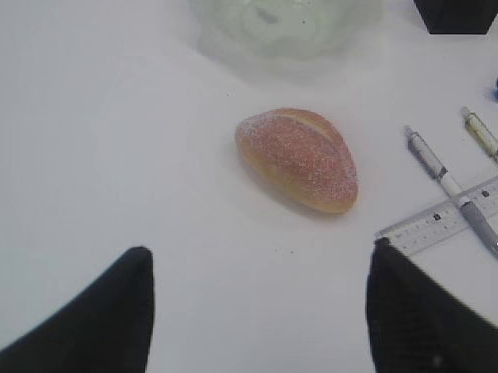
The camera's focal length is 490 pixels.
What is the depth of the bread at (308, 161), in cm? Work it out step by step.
Actual span: about 10.9 cm
Opposite edges: (247, 118), (356, 195)
Apparent span = sqrt((356 - 247)^2 + (195 - 118)^2) = 133 px
Distance = focal length * actual span / apparent span = 490 * 10.9 / 133 = 40.2 cm
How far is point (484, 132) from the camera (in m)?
0.47
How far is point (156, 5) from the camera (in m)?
0.57
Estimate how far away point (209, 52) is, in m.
0.52
